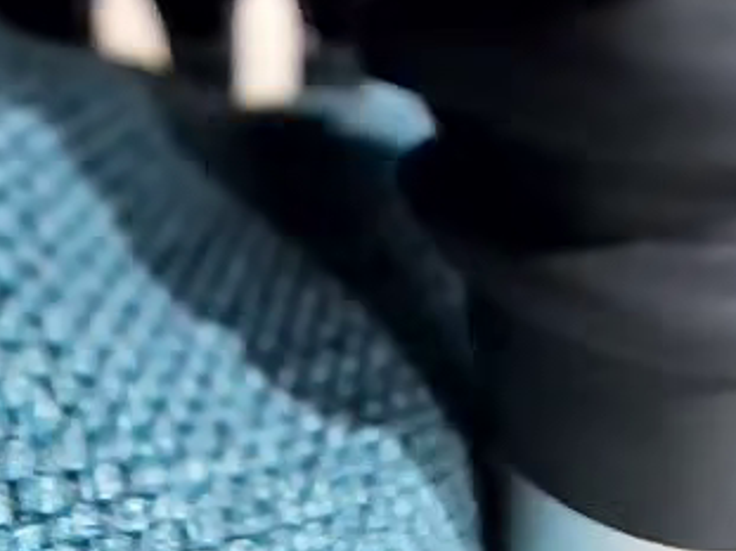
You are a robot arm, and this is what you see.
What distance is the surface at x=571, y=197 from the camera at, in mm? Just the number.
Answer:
72
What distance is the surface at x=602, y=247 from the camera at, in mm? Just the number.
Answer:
73
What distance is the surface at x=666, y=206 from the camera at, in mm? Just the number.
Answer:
69
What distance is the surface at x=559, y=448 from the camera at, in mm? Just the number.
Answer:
81
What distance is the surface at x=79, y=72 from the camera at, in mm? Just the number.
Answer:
86
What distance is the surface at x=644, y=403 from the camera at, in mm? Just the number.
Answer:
77
